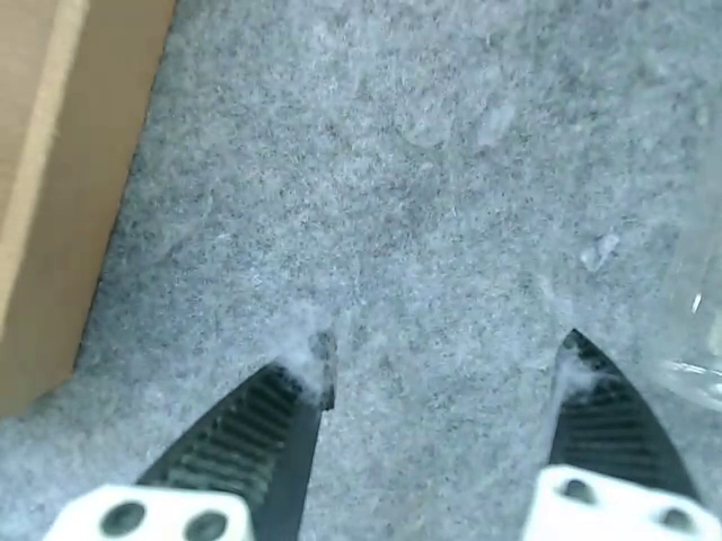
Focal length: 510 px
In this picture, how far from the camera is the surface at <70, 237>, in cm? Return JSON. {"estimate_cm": 12.8}
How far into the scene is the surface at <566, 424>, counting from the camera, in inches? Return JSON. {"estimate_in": 3.6}
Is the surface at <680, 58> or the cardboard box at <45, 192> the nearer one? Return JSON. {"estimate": "cardboard box at <45, 192>"}
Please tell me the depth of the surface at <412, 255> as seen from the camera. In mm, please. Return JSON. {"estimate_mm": 146}
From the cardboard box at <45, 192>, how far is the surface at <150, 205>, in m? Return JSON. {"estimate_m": 0.038}
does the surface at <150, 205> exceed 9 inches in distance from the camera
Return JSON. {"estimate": false}
